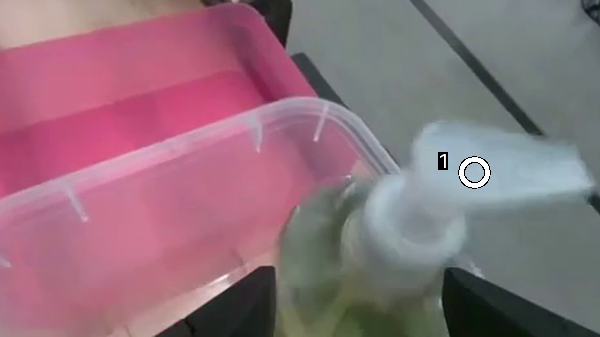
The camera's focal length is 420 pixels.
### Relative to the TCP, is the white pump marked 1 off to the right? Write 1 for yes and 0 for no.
1

